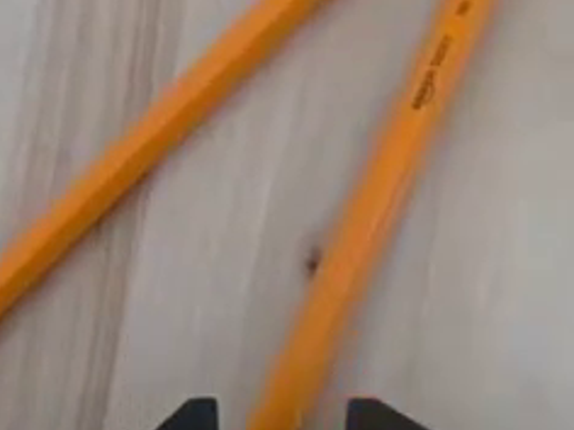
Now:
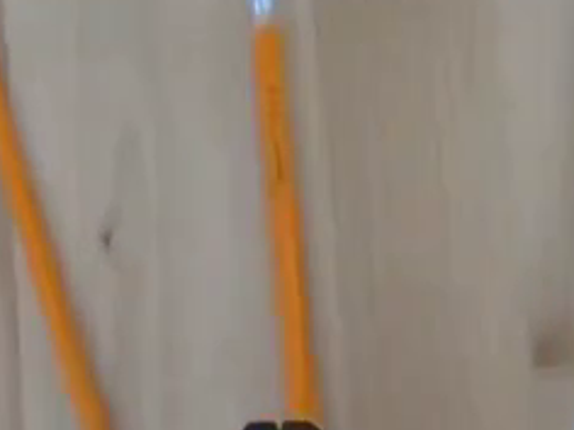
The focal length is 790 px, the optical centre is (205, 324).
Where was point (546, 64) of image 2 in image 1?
out of view
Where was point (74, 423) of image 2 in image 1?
out of view
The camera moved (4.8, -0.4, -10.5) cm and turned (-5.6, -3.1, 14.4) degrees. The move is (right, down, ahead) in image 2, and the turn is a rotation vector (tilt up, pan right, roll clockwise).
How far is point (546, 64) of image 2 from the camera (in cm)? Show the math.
Match in image 1: out of view, so can't triangulate
Estimated depth: about 20.0 cm
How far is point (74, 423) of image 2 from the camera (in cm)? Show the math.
Match in image 1: out of view, so can't triangulate
Estimated depth: about 22.6 cm
